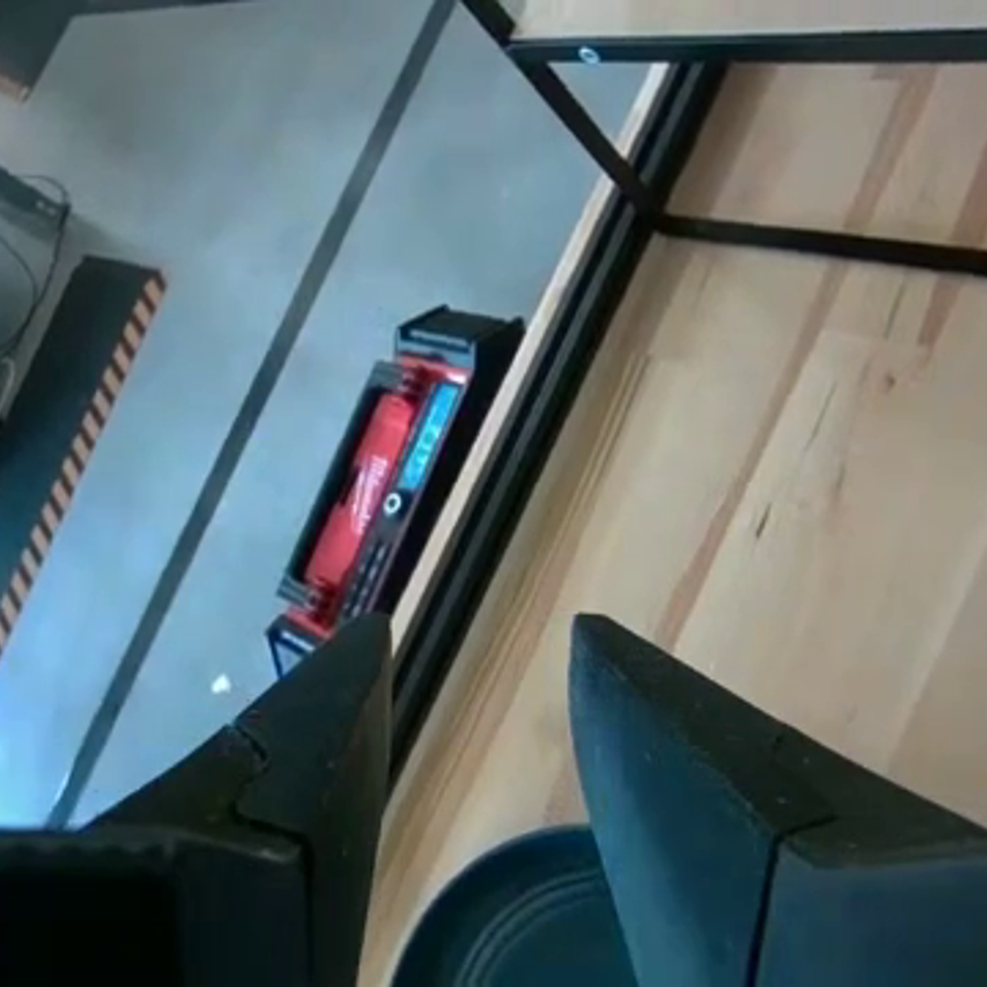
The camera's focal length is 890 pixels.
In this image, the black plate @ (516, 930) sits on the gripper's right.
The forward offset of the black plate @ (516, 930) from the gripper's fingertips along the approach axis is 179 mm.
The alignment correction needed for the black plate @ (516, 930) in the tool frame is 33 mm to the right and 229 mm down.
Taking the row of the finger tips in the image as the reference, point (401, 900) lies below it.
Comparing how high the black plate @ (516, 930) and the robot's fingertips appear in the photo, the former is lower.
